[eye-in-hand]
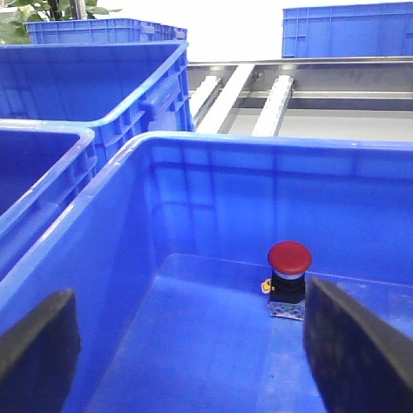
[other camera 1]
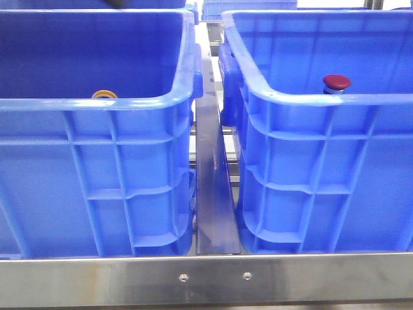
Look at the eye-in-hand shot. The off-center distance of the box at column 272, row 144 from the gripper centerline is 78 millimetres right.
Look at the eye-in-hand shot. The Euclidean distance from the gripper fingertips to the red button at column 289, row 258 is 274 millimetres.
